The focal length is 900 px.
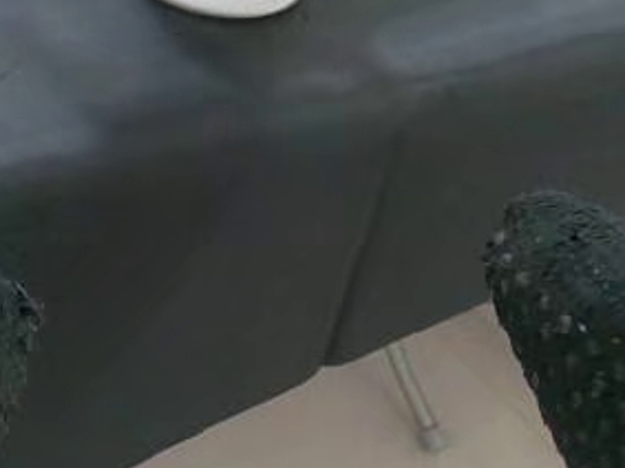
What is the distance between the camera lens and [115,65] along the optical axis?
23.5 cm

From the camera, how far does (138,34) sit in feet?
0.810

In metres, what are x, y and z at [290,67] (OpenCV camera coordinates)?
(-0.007, -0.047, 0.252)

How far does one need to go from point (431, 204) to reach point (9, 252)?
5.38 inches

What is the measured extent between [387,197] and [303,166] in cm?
3.7

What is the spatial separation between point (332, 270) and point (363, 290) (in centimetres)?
2.0

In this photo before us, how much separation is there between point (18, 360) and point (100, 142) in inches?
4.91

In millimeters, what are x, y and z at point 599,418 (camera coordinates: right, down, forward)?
(25, 16, 82)

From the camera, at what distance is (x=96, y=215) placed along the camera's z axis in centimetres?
21.6

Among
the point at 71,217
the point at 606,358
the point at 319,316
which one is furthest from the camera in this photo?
the point at 319,316

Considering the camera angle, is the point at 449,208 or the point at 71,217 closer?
the point at 71,217

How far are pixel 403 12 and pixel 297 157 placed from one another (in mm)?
75

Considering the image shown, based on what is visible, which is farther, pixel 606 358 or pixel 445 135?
pixel 445 135

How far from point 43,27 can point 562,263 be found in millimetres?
188

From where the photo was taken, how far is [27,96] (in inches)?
8.57

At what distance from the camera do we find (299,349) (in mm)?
301

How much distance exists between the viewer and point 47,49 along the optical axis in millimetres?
233

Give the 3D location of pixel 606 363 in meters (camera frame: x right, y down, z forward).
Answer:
(0.025, 0.011, 0.082)

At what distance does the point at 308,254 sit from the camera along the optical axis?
0.886 feet

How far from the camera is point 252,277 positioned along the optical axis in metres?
0.263

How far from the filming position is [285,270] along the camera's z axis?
0.269 metres

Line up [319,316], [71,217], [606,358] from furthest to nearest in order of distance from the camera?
[319,316]
[71,217]
[606,358]

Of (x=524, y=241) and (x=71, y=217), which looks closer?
(x=524, y=241)
